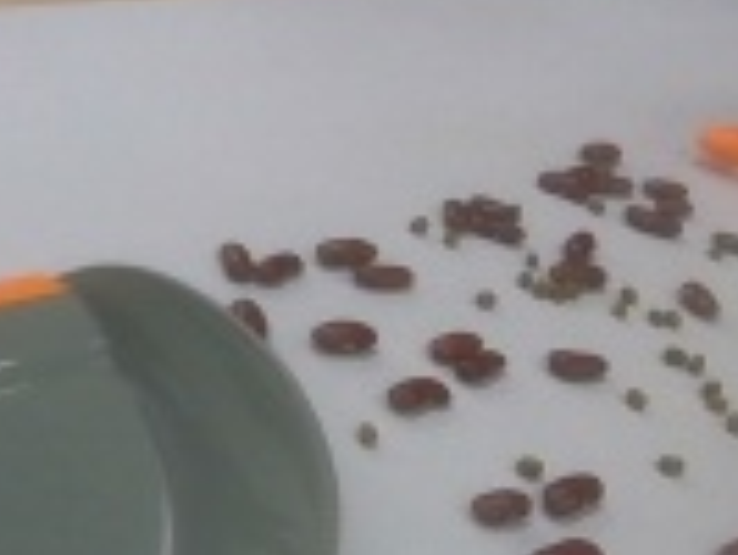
Pixel (x=701, y=330) lies at roughly 33.5 cm from the camera.
In this image, the depth of pixel (x=313, y=352) is roughly 28.4 cm.
Pixel (x=535, y=119) lies at roughly 45.4 cm from the camera.
Between pixel (x=13, y=36) and pixel (x=552, y=246), the object deeper in the scene is pixel (x=13, y=36).
The depth of pixel (x=196, y=357) is 23.5 cm.
The 3D distance between pixel (x=196, y=357) and pixel (x=13, y=36) comes to 23.2 cm.
Seen from the camera, pixel (x=280, y=119) lies at a depth of 40.4 cm.
